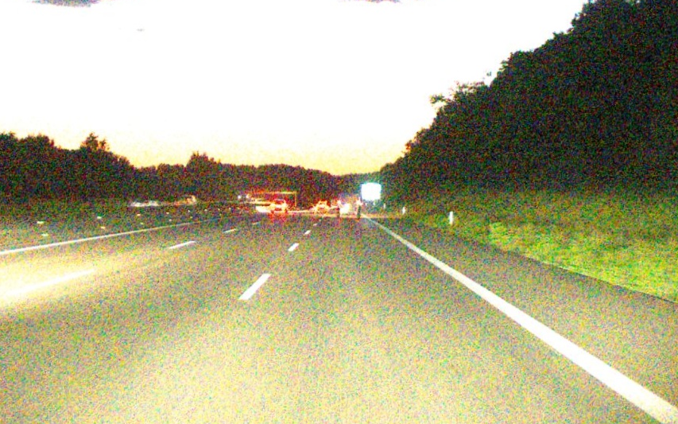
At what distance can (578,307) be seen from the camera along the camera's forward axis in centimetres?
1891

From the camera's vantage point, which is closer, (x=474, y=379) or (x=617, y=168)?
(x=474, y=379)

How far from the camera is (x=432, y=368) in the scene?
1175cm

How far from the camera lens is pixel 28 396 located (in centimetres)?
988

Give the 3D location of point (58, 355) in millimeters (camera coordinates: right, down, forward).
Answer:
(-2666, 1300, 12301)

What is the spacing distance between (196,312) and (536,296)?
628 centimetres

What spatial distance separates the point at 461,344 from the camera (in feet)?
44.9

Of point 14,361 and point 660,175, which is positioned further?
point 660,175

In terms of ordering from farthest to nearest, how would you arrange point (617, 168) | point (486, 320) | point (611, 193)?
point (617, 168) → point (611, 193) → point (486, 320)

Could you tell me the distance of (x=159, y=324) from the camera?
1557 cm

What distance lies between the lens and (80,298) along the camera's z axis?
741 inches

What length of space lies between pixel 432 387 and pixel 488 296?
411 inches

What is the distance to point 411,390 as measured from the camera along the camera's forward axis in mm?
10379

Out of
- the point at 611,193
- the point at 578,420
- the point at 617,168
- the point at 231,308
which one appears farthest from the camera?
the point at 617,168

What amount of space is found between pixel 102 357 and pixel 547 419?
4.90m

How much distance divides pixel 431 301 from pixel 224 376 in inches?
346

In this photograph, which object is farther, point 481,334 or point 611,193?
point 611,193

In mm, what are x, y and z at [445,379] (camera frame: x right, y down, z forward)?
(922, 1373, 11066)

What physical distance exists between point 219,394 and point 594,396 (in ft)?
9.84

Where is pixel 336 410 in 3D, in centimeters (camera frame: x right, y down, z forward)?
(-2, 137, 938)

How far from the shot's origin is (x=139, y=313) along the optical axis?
1680 centimetres

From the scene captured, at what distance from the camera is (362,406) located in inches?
379

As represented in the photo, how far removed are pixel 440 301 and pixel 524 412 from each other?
10.0 metres
